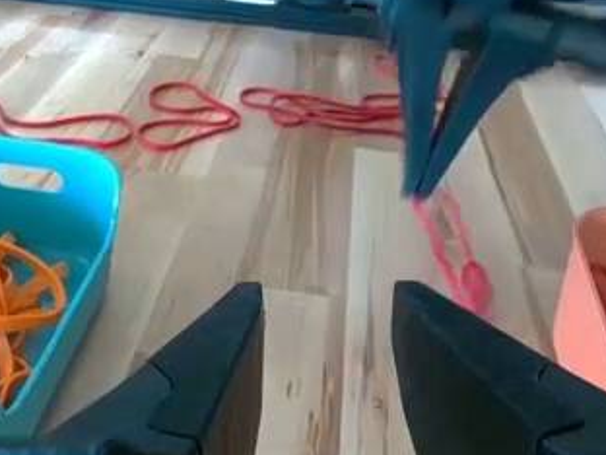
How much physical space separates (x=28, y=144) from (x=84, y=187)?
3.1cm

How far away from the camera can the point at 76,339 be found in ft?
0.812

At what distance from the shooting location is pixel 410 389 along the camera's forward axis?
0.318 ft

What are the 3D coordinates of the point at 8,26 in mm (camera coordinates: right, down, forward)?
(-256, -175, 529)

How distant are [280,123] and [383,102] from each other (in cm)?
8.7

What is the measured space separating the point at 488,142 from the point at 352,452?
0.267m

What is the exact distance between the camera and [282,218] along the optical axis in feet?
1.143

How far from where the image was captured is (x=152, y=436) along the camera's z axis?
0.057m

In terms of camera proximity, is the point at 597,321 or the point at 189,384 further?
the point at 597,321

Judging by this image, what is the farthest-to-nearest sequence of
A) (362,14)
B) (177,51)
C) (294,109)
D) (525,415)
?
(362,14)
(177,51)
(294,109)
(525,415)

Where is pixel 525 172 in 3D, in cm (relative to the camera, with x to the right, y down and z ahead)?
(14.3, -3.6, 41.2)

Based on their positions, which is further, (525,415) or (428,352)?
(428,352)

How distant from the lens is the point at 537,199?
385mm

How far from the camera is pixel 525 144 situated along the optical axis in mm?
441

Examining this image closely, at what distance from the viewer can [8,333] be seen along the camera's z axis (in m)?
0.240

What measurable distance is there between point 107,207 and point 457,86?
15.9 centimetres

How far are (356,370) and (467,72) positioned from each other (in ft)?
0.435

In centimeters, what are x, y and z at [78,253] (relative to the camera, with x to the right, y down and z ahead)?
(-10.6, 1.2, 29.4)

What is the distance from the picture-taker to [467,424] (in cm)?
7.8

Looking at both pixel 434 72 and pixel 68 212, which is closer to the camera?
pixel 434 72

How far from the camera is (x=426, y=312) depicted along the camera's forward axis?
0.305 ft

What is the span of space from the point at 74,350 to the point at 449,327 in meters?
0.200

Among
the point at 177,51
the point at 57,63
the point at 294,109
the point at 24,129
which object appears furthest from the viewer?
the point at 177,51
